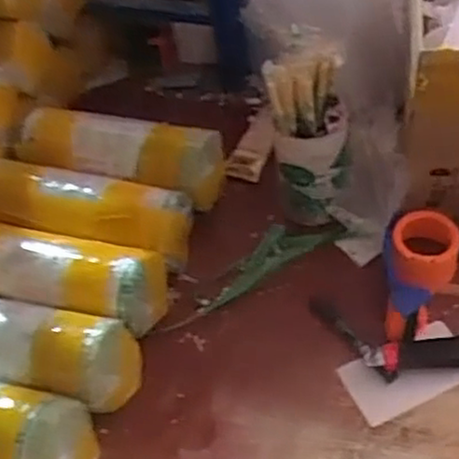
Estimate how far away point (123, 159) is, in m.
0.831
